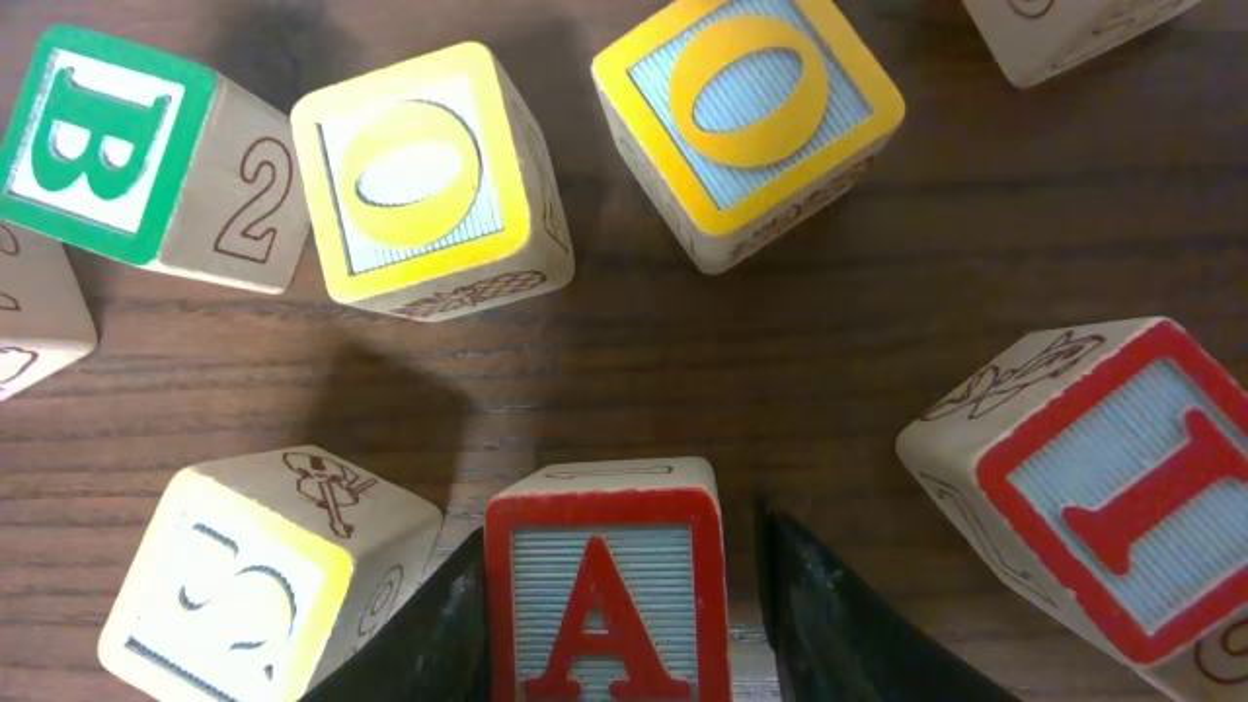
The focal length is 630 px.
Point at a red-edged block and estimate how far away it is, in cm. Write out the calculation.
Position in the image: (605, 535)
Endpoints: (487, 589), (725, 578)
Size in the image = √((725 - 487)² + (589 - 578)²) = 238 px
True size ≈ 2.9 cm
Depth = focal length · true size / size in the image = 630 · 2.9 / 238 = 7.7 cm
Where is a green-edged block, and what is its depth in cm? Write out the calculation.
Position in the image: (114, 100)
Endpoints: (66, 240), (134, 43)
Size in the image = √((134 - 66)² + (240 - 43)²) = 208 px
True size ≈ 3.0 cm
Depth = focal length · true size / size in the image = 630 · 3.0 / 208 = 9.1 cm
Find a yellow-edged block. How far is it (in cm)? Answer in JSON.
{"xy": [755, 108], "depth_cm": 7.9}
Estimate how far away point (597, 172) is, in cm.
11.1
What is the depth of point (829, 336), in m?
0.105
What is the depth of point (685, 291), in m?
0.108
